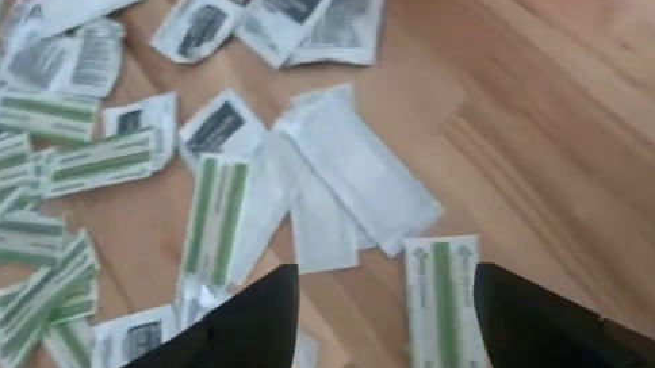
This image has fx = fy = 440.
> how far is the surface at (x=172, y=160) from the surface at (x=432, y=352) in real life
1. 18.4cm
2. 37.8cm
1. 18.4cm
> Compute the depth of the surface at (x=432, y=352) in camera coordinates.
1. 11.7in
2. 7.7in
2. 7.7in
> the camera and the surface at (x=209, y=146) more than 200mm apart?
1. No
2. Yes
2. Yes
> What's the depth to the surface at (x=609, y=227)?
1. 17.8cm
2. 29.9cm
1. 17.8cm
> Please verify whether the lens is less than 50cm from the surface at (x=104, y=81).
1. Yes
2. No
1. Yes
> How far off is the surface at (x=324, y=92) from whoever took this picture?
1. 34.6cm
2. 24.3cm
2. 24.3cm
